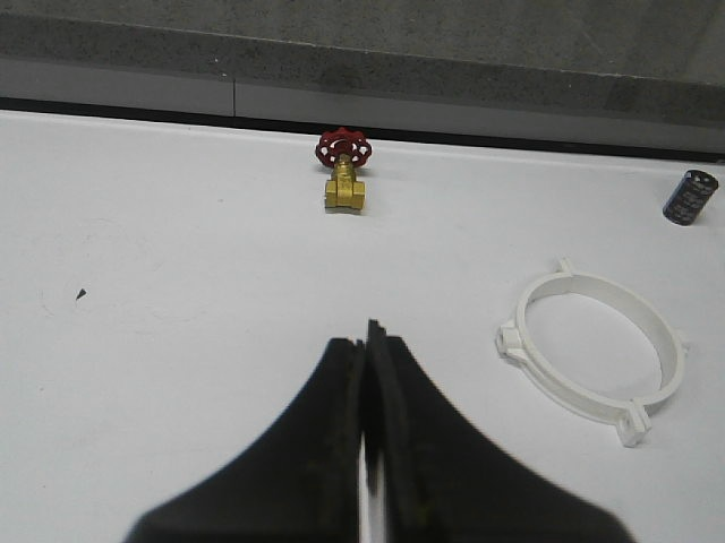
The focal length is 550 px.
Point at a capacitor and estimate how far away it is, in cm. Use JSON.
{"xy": [698, 186], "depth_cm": 51.1}
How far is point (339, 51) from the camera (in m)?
0.52
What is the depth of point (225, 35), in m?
0.50
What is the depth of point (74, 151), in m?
0.51
